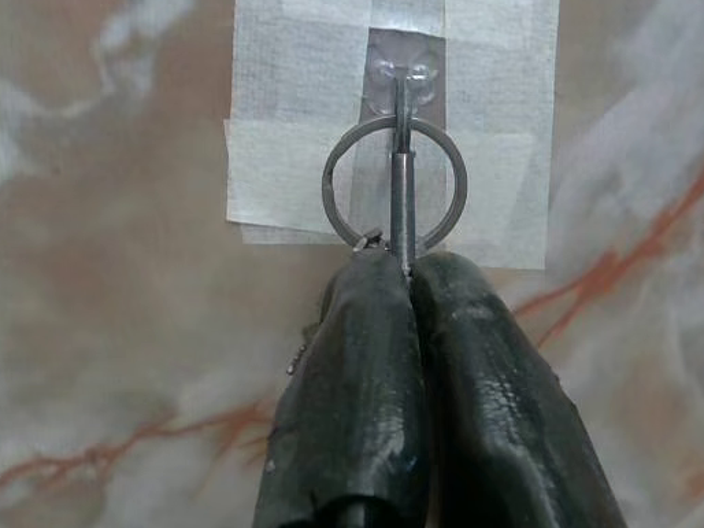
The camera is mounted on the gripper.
[request] For this image, determine the depth of the spot at pixel 500,339. (Unit: inches) Roughly is fine.
[reply] about 3in
[request] distance camera the spot at pixel 682,294
(Unit: inches) Roughly is fine.
[reply] about 8in
[request] which is deeper the spot at pixel 114,140 or the spot at pixel 149,421
[reply] the spot at pixel 149,421
[request] how far between the spot at pixel 114,140 and the spot at pixel 552,213
(Unit: inches) Roughly is fine.
[reply] about 5in
[request] Compute the norm of the vector from the spot at pixel 660,133 to the spot at pixel 149,421. (Unit: inches) Roughly is fine.
[reply] about 7in
[request] Say the depth of the spot at pixel 71,464. (Unit: inches) Roughly is fine.
[reply] about 7in
[request] How far into the scene is the spot at pixel 552,213, counting from the camera? (Unit: inches) Roughly is fine.
[reply] about 7in
[request] Could you estimate how far the spot at pixel 660,133 is from the camera? (Unit: inches) Roughly is fine.
[reply] about 7in
